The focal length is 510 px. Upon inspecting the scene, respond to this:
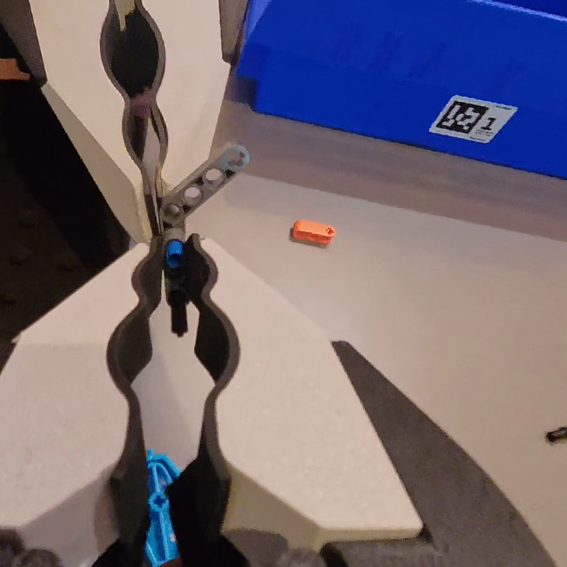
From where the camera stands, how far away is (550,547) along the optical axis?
0.253m

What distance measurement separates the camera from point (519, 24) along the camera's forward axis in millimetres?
298

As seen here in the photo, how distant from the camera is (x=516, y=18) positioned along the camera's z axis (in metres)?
0.294

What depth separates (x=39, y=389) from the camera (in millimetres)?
75

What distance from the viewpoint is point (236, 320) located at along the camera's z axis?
9.9cm

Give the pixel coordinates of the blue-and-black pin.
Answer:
(176,277)

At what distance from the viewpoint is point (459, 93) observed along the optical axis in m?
0.340
